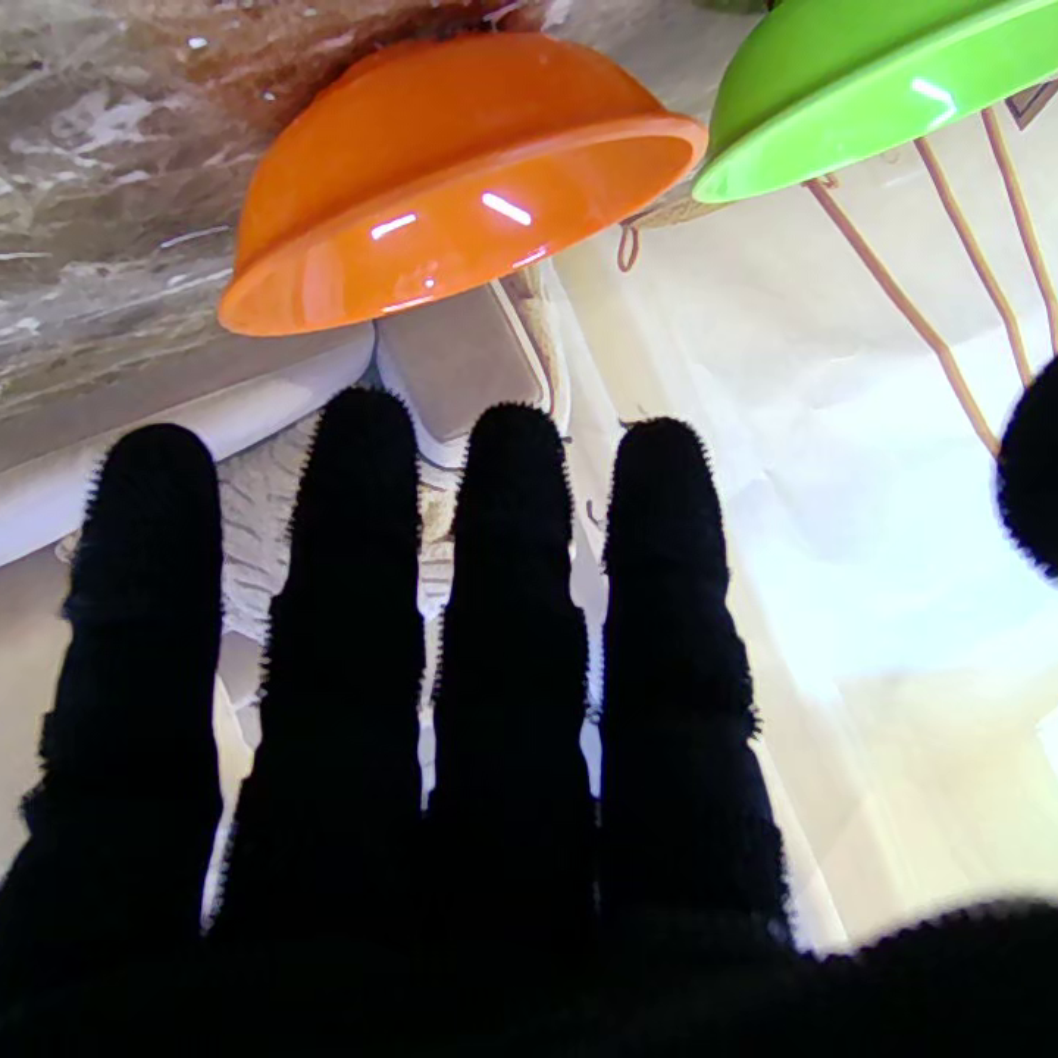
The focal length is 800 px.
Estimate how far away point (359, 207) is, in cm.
17.6
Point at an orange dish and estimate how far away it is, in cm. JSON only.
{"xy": [426, 190], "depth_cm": 17.4}
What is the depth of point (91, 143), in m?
0.204
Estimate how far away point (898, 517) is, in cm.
60.9
